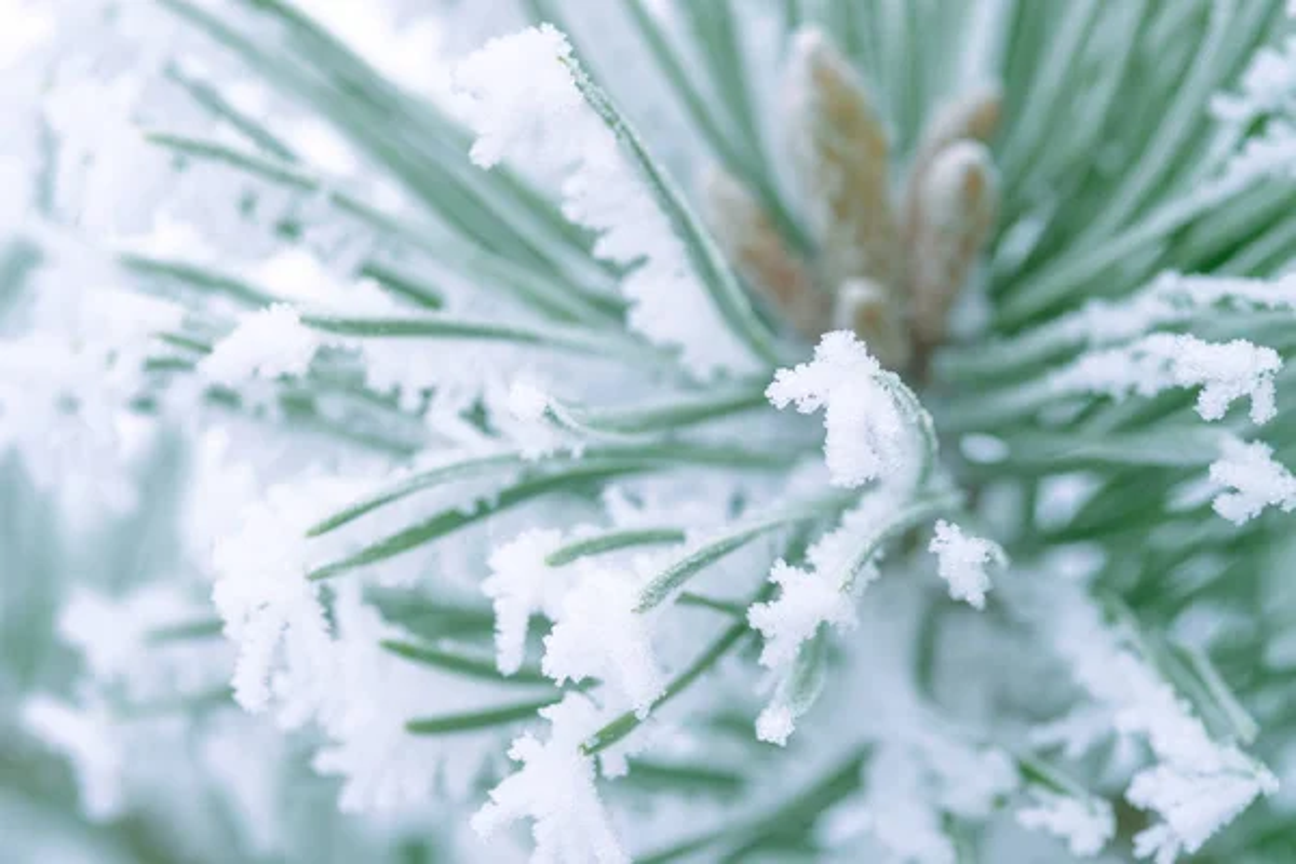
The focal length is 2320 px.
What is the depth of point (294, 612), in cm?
12.9
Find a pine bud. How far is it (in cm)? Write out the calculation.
Location: (841, 165)
Endpoints: (808, 29), (878, 284)
Apparent span = sqrt((878 - 808)**2 + (284 - 29)**2) = 264 px
Real span ~ 1.8 cm
Distance from the camera = focal length * real span / apparent span = 2320 * 1.8 / 264 = 15.8 cm
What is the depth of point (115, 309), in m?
0.138
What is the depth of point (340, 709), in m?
0.135
